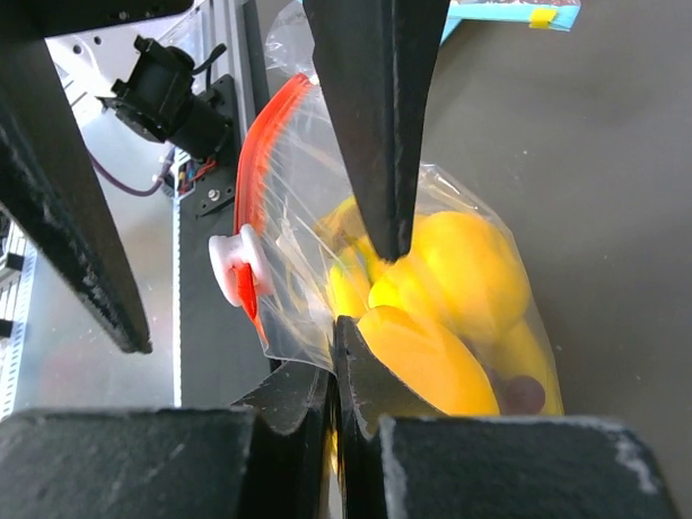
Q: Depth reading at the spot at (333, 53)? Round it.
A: 10 cm
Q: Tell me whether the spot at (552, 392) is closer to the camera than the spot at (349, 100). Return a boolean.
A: false
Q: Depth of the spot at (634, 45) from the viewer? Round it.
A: 32 cm
